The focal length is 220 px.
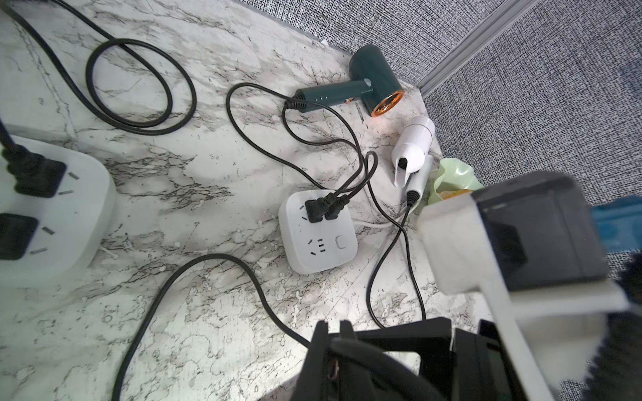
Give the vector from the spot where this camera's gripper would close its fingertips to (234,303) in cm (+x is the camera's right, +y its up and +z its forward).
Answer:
(-9.6, -4.5, 13.5)

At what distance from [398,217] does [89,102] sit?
0.429m

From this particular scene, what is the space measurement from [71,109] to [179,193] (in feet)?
0.369

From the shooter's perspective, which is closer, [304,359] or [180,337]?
[304,359]

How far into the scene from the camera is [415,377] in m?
0.061

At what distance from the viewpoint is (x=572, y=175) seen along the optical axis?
0.464 m

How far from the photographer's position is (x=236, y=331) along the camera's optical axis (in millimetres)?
223

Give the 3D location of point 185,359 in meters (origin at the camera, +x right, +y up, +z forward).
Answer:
(-0.125, -0.127, 0.196)

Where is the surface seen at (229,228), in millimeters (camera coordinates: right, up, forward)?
(-110, -26, 250)

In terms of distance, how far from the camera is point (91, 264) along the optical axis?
0.184m

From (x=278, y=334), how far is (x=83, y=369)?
15.0 centimetres

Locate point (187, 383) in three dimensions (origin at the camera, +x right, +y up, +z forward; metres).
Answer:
(-0.121, -0.144, 0.192)

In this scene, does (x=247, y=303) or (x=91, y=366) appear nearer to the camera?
(x=91, y=366)

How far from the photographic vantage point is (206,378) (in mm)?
200

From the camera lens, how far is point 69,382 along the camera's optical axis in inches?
6.26

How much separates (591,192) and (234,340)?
2.205 ft

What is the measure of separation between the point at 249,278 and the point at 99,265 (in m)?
0.123

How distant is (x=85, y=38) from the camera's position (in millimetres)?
230

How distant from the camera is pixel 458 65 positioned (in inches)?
24.77

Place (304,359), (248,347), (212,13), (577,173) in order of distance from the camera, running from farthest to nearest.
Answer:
(577,173) → (212,13) → (248,347) → (304,359)

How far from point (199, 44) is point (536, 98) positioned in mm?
674

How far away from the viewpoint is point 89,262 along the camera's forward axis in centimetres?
17.9

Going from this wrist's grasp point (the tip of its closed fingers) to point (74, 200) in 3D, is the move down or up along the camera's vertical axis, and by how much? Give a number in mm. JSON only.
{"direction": "up", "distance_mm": 53}

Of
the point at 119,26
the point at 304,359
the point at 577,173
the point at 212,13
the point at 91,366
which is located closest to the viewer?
the point at 304,359

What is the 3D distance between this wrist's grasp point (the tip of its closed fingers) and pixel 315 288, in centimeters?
19.7

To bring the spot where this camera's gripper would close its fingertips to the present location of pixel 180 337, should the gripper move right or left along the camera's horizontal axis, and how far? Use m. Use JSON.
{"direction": "left", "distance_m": 0.131}
